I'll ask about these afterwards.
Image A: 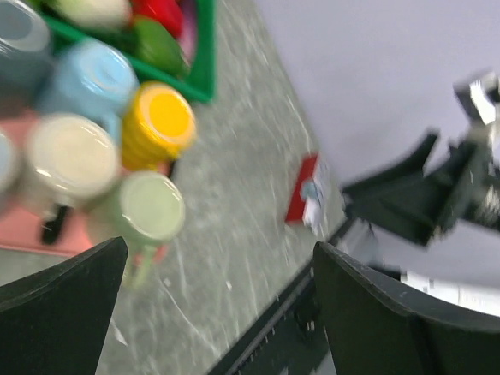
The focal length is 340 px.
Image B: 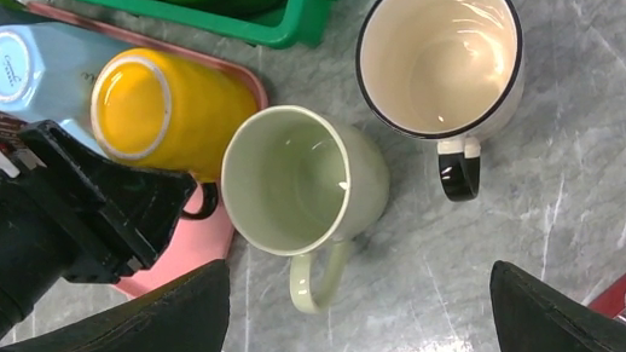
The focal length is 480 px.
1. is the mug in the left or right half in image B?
Right
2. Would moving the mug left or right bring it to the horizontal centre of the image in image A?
Right
